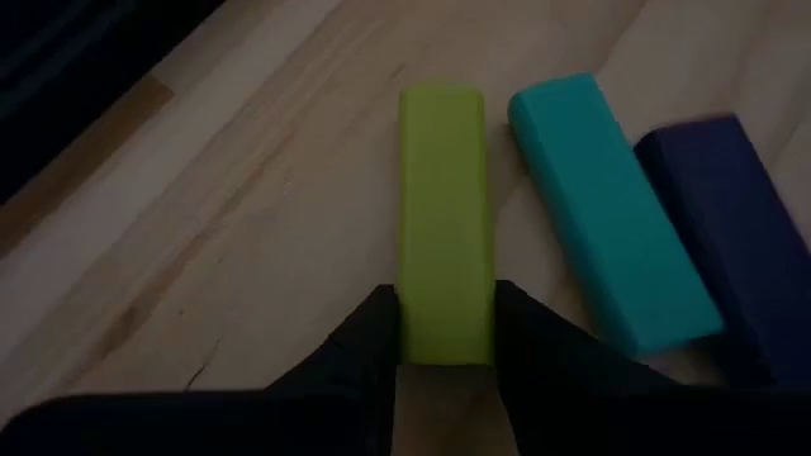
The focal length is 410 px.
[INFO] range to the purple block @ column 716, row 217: 9.3 cm
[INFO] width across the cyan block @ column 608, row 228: 2.4 cm
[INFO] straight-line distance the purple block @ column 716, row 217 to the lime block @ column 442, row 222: 6.3 cm
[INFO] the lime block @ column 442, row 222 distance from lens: 9.9 cm
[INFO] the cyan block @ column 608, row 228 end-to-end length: 7.0 cm
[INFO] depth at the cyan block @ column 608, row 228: 9.4 cm
